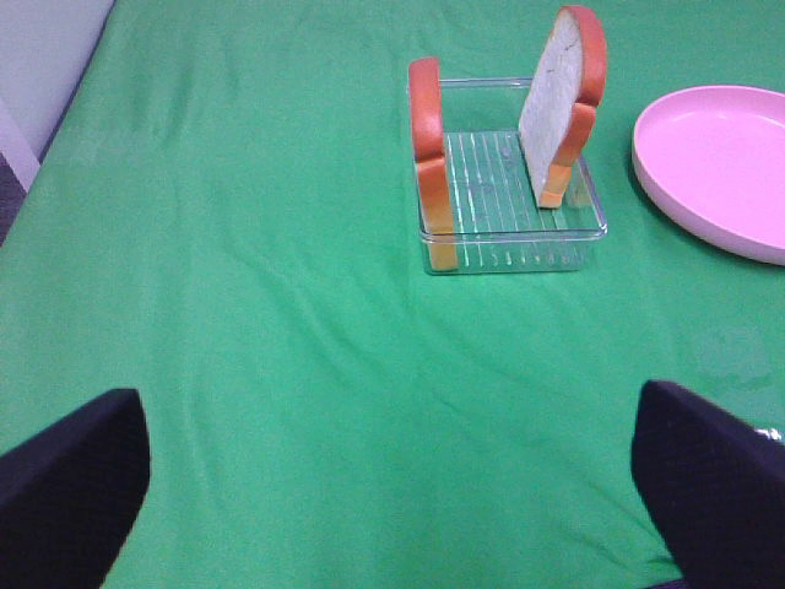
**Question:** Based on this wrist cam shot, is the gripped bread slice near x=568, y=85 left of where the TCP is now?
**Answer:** nope

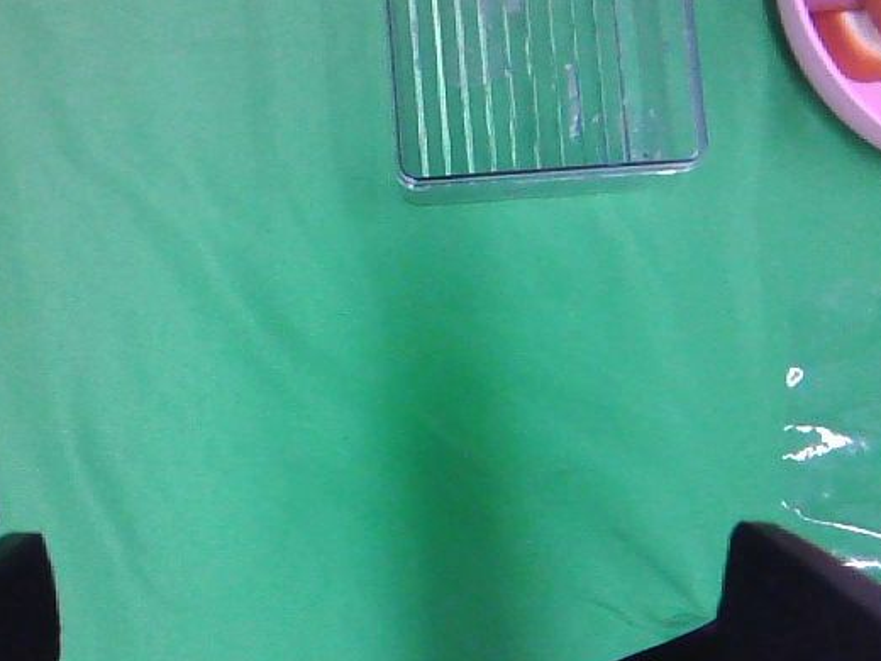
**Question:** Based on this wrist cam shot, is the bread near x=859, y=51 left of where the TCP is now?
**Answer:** nope

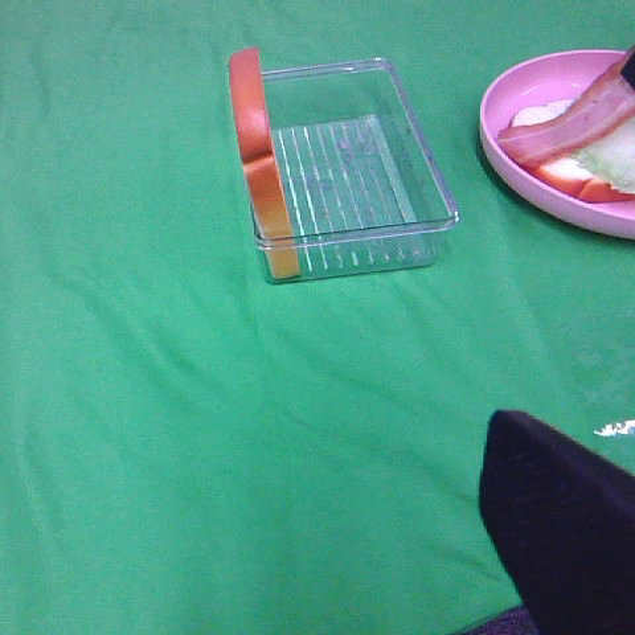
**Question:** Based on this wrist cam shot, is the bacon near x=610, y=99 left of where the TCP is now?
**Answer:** nope

